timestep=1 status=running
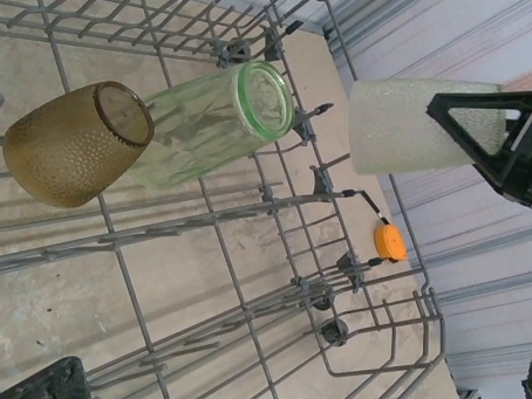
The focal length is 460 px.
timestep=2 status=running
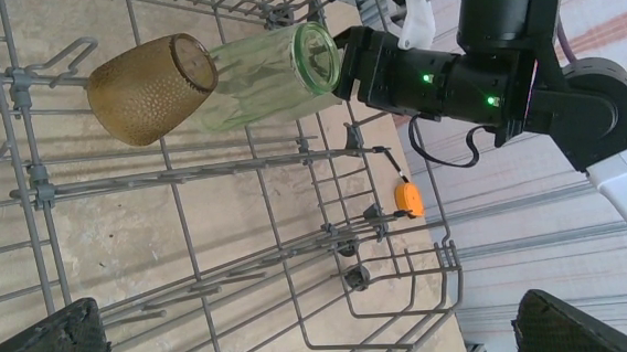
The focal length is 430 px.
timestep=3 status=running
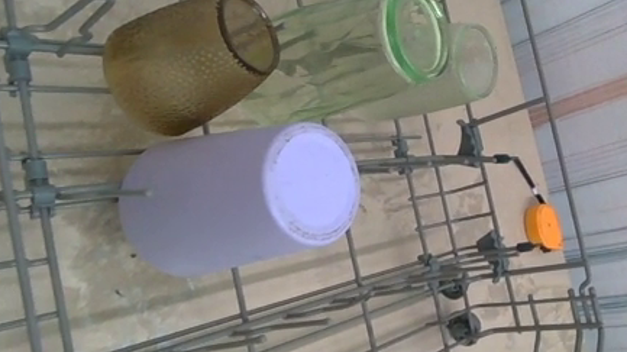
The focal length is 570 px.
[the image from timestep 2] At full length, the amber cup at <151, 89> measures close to 9.9 cm.
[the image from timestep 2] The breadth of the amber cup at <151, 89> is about 6.6 cm.
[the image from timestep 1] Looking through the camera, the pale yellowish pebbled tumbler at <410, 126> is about 34.7 cm away.
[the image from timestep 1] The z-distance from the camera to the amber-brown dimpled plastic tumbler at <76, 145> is 29.1 cm.
